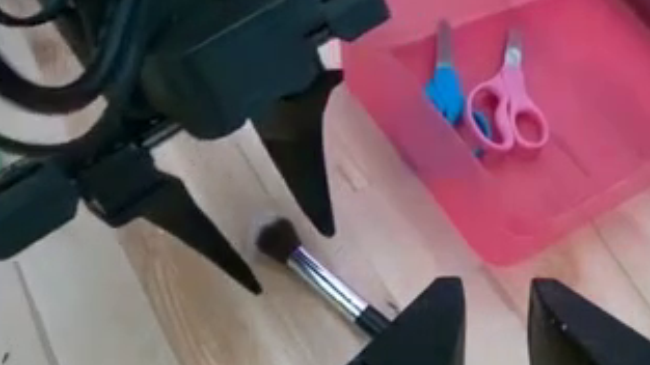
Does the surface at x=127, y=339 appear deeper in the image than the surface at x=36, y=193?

Yes

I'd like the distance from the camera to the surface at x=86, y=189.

Around 257 mm

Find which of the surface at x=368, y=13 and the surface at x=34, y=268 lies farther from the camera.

The surface at x=34, y=268

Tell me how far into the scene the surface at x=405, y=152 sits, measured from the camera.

Around 391 mm

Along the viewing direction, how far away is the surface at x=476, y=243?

Around 361 mm

